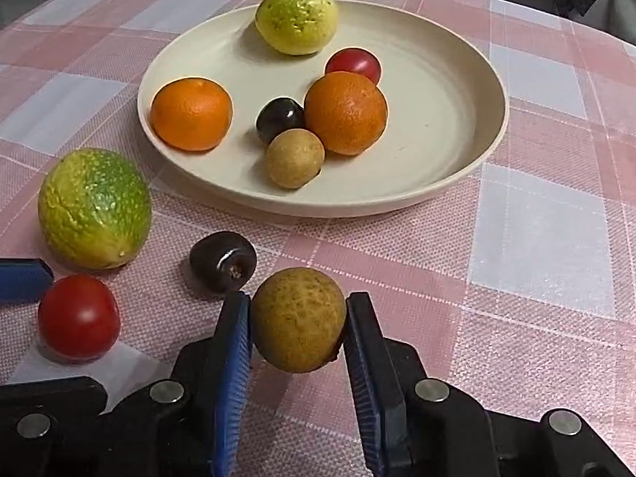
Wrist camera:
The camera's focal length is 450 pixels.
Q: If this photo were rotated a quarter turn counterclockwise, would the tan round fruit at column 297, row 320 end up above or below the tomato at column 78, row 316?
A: above
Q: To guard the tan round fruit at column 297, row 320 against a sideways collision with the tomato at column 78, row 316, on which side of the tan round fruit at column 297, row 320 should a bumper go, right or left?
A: left
